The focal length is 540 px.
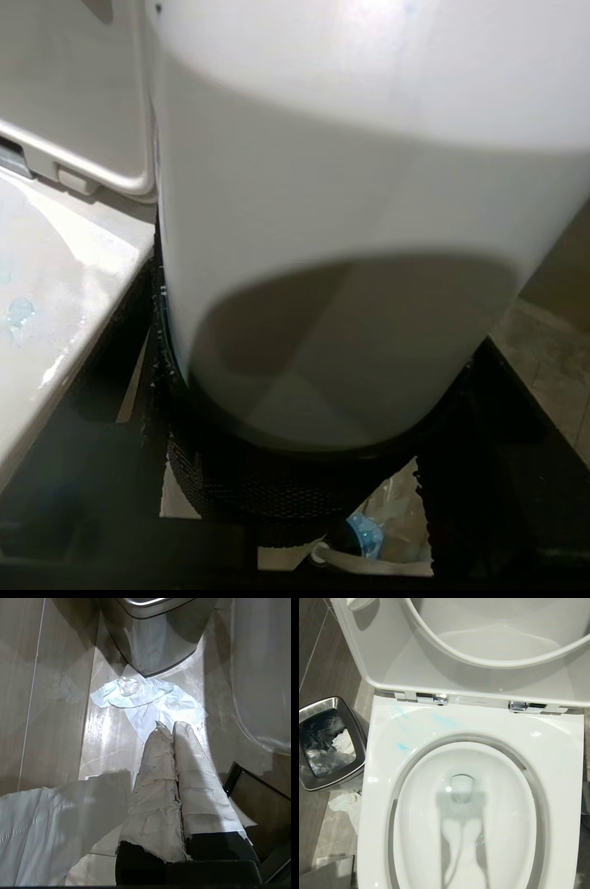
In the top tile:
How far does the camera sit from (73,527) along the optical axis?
0.066m

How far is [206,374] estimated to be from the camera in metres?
0.081

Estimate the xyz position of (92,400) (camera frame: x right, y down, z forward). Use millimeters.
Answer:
(-32, 17, 83)

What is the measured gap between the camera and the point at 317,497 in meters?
0.097

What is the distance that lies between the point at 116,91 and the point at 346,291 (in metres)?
0.210

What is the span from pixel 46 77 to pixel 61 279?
0.115 m

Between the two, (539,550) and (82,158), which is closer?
(539,550)

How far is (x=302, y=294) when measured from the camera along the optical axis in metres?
0.063

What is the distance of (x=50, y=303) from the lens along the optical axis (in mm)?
300

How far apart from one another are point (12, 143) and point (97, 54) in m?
0.113

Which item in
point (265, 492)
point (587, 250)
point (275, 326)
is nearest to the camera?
point (275, 326)

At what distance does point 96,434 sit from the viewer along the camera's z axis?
7.7 centimetres

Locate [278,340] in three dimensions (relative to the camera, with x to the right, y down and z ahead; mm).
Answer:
(-2, 6, 69)

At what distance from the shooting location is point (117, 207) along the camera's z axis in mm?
321

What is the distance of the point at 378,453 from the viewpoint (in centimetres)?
8.8

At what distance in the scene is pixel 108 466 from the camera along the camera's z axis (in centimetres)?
7.4

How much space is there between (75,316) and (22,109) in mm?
115

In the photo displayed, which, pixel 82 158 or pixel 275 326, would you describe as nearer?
pixel 275 326

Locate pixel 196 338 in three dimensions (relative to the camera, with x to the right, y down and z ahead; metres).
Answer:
(-0.015, 0.006, 0.077)

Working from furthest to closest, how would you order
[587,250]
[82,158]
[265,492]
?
[587,250], [82,158], [265,492]

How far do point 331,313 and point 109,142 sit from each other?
0.236m

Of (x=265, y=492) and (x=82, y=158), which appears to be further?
(x=82, y=158)
